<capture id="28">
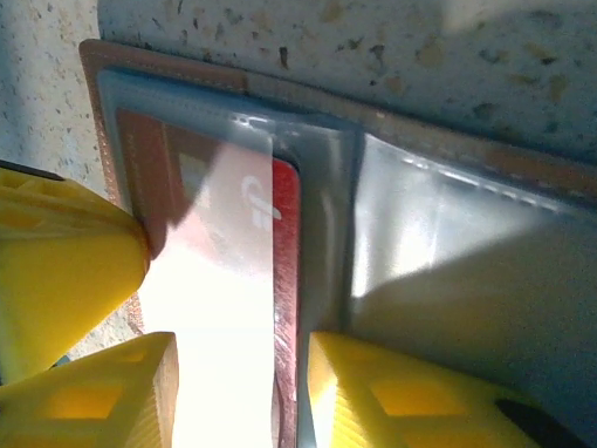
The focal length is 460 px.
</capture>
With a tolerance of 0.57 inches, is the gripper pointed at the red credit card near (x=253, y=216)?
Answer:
no
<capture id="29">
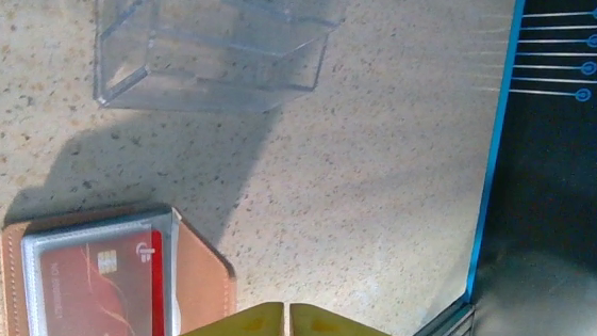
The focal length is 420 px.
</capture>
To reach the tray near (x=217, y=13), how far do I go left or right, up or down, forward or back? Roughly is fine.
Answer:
left: 2 inches; up: 2 inches; forward: 7 inches
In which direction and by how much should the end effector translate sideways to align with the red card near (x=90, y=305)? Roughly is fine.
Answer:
left: 4 inches
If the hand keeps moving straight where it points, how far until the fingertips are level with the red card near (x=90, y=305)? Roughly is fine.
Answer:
3 inches
